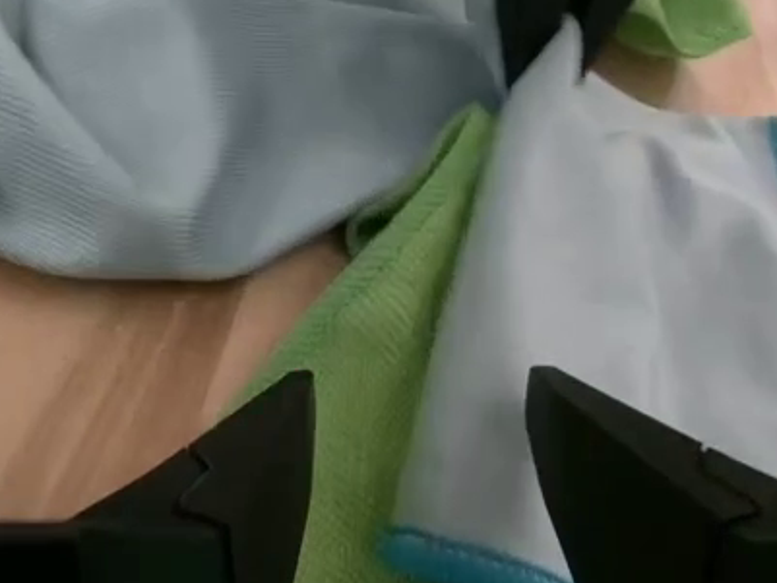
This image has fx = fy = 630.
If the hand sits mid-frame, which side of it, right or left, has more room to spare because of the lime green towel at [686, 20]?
left
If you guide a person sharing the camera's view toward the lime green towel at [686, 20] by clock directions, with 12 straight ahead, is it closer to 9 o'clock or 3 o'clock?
3 o'clock
